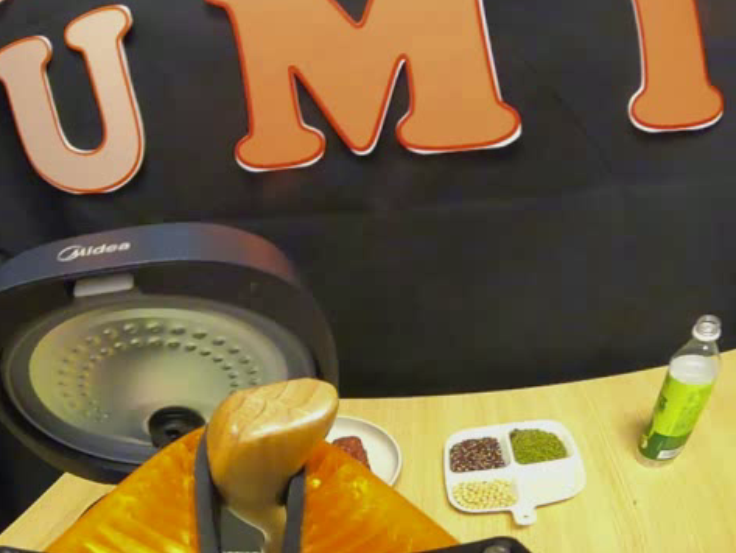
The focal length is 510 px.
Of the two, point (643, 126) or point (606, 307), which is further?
point (606, 307)

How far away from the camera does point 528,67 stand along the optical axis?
0.556m

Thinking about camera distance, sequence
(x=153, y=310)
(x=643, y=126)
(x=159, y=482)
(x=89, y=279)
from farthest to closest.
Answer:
(x=643, y=126), (x=153, y=310), (x=89, y=279), (x=159, y=482)

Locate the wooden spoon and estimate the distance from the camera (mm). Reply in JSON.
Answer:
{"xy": [266, 435], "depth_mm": 114}

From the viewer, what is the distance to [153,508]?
0.096 metres

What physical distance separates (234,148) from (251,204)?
8.9 centimetres

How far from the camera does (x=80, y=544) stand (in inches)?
3.00

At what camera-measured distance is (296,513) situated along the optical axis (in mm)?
102

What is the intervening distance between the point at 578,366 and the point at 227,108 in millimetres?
681

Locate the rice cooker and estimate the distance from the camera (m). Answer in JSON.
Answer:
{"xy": [137, 369], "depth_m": 0.284}

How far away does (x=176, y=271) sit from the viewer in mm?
219

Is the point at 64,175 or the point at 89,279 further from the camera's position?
the point at 64,175

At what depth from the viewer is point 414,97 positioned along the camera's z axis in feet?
1.896

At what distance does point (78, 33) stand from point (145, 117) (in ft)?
0.603

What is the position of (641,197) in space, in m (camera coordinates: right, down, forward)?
(0.395, -0.106, 0.620)

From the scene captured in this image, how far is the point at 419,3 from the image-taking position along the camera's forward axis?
52.5 cm

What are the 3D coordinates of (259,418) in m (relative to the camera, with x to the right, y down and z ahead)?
(-0.025, 0.041, 0.118)

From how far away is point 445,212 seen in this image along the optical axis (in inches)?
25.29

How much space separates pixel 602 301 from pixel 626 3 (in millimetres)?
467
